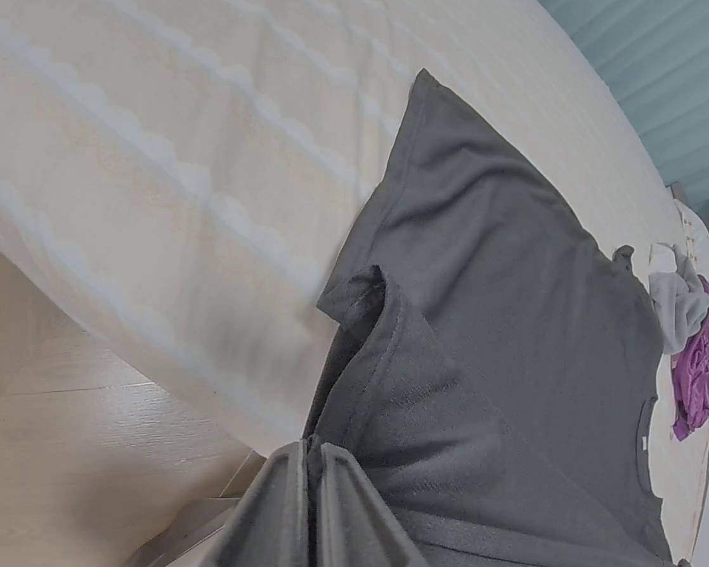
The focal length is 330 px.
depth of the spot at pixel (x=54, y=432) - 368 mm
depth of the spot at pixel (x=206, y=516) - 322 mm
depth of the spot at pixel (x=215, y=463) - 492 mm
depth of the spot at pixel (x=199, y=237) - 160 mm
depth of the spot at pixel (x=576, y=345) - 317 mm
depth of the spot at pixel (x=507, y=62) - 439 mm
